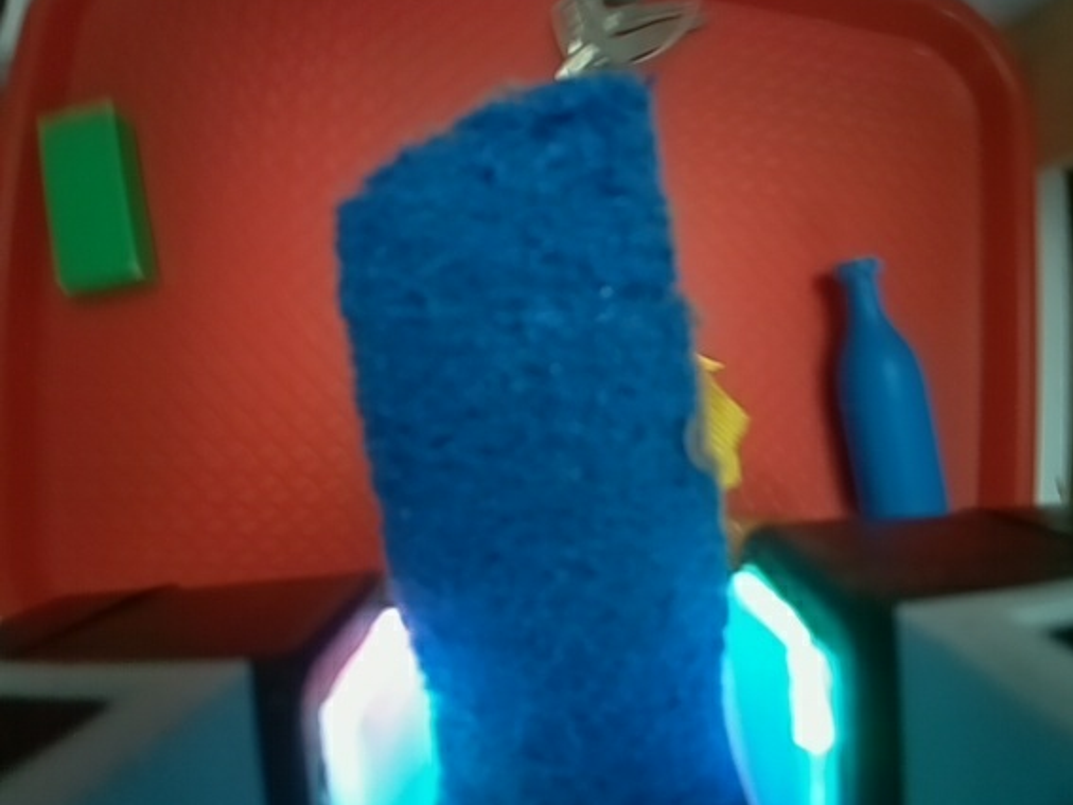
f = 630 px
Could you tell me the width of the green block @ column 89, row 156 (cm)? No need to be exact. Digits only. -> 3
